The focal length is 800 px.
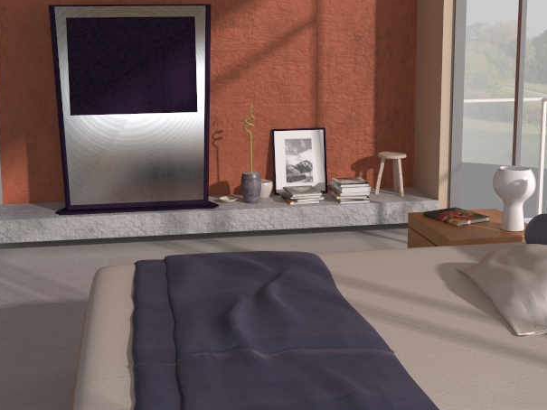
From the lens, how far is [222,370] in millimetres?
2579

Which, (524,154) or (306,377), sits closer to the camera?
(306,377)

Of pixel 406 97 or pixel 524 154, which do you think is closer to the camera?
pixel 406 97

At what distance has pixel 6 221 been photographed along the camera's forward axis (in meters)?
5.95

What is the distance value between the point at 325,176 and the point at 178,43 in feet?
5.63

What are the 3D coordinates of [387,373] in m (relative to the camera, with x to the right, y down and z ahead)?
(0.36, 0.53, 2.60)

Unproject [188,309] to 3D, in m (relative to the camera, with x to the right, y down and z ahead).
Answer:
(-0.33, 0.40, 3.13)

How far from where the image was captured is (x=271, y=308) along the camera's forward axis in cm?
307

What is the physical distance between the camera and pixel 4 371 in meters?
4.00

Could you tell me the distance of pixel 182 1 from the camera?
6390mm

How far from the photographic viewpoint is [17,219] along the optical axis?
5.96 metres

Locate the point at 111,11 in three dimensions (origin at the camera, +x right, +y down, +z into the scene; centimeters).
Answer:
(-122, -146, 594)

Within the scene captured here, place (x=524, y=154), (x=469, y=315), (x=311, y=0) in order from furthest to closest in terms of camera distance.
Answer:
(x=524, y=154) → (x=311, y=0) → (x=469, y=315)

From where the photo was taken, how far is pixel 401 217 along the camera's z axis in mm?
6508

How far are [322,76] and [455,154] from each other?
4.19 feet

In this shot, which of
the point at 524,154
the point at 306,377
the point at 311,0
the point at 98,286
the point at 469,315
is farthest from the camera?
the point at 524,154

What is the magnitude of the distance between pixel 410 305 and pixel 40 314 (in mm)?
2481

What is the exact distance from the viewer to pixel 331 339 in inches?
112

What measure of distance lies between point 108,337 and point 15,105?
3.91 metres

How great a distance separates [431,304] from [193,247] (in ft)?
10.4

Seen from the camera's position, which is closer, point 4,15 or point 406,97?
point 4,15

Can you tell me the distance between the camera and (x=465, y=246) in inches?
162

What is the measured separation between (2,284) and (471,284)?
3.23m
